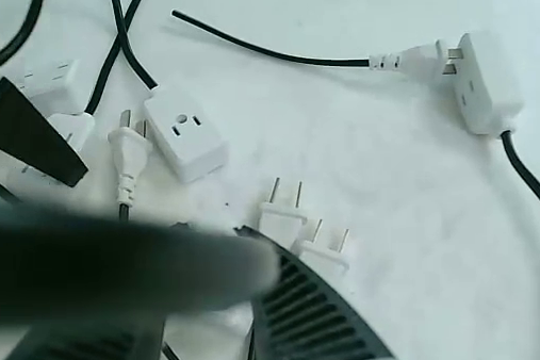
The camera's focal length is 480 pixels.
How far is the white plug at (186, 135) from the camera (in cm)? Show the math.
Actual span ≈ 5.3 cm
Edges: (156, 88), (209, 171)
Apparent span = √((209 − 156)² + (171 − 88)²) = 98 px
Distance = focal length × actual span ÷ apparent span = 480 × 5.3 ÷ 98 = 26.0 cm
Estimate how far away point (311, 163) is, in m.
0.248
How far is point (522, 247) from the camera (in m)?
0.219
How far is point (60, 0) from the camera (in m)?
0.328
